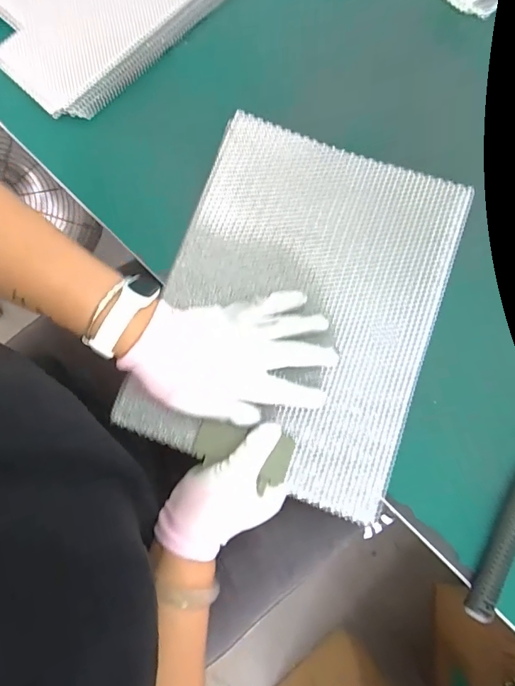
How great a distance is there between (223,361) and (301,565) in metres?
0.32

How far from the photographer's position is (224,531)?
360 millimetres

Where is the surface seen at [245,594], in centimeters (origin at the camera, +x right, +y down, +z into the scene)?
(-1.5, 29.7, 50.1)

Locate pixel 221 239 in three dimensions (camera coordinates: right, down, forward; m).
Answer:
(-0.035, -0.102, 0.420)

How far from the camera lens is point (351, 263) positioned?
0.42 metres

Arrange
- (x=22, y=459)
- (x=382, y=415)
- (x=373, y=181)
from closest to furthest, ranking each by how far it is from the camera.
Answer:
(x=22, y=459), (x=382, y=415), (x=373, y=181)

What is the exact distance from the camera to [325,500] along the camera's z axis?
36.7 cm

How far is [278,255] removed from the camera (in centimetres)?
42.0

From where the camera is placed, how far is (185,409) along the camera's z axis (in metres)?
0.36

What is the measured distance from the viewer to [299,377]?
37.7cm

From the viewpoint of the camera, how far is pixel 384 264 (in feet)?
1.36

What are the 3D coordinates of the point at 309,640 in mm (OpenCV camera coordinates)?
(123, 700, 1003)

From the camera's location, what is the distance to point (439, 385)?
18.40 inches

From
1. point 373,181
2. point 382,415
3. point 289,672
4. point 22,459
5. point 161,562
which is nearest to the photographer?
point 22,459

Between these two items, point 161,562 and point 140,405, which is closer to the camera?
point 161,562

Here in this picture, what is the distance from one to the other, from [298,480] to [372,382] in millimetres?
111

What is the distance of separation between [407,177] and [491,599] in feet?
1.25

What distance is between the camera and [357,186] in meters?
0.43

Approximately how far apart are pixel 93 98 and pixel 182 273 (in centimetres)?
20.8

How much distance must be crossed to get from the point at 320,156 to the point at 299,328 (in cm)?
18.2

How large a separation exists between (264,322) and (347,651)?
905mm

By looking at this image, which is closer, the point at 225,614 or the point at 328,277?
the point at 328,277
